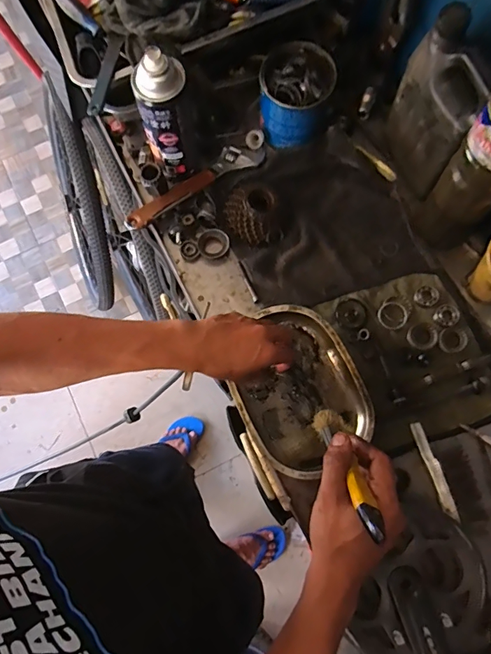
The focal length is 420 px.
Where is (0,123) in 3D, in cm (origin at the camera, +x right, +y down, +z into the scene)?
(-97.6, -80.4, 175.2)

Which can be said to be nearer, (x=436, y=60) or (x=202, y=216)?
(x=436, y=60)

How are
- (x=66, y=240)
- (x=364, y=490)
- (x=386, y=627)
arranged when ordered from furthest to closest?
(x=66, y=240) > (x=386, y=627) > (x=364, y=490)

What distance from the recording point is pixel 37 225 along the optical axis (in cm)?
162.1

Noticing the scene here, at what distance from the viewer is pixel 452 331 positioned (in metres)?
0.572

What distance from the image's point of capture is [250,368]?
481mm

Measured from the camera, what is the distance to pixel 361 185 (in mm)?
647

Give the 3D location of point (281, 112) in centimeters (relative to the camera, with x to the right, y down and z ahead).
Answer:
(5.0, -29.7, 62.4)

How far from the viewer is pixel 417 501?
497mm

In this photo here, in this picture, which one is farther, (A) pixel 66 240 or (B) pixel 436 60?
(A) pixel 66 240

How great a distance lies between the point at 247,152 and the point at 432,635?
0.667m

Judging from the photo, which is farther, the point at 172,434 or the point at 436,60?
the point at 172,434

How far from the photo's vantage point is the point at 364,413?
0.519 metres

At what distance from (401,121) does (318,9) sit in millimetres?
229

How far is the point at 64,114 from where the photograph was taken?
1008mm

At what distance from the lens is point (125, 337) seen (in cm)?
42.8

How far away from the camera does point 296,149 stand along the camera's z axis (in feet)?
2.167

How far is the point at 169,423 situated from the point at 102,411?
0.250 meters

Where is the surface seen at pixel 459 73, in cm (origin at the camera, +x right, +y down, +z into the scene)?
(24.1, -28.3, 50.8)

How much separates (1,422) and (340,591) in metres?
1.389

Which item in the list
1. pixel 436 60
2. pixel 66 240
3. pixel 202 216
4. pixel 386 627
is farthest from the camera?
pixel 66 240

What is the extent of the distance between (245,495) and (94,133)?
1079 millimetres

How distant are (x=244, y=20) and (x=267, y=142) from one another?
0.150 m
